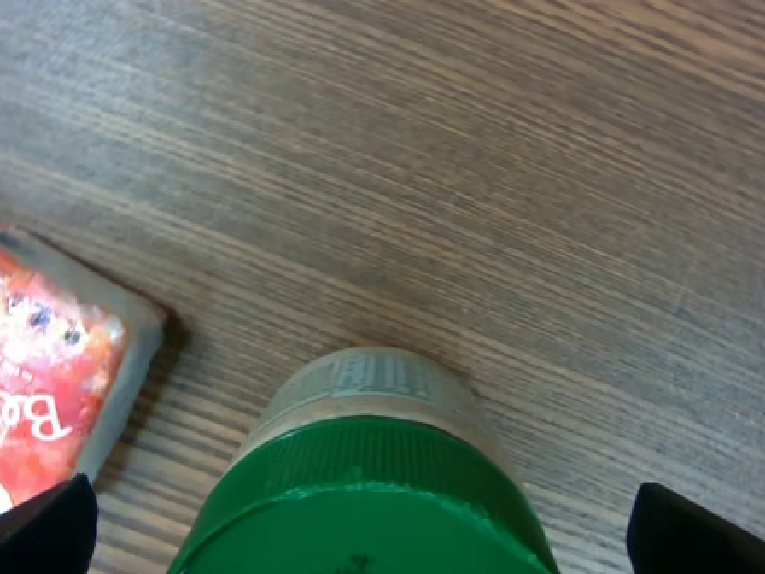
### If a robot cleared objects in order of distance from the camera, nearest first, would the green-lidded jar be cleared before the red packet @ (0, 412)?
yes

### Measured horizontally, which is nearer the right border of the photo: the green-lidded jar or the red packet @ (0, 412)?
the green-lidded jar

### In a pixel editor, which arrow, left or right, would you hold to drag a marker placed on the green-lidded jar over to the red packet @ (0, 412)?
left

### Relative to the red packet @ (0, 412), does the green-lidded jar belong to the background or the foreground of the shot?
the foreground

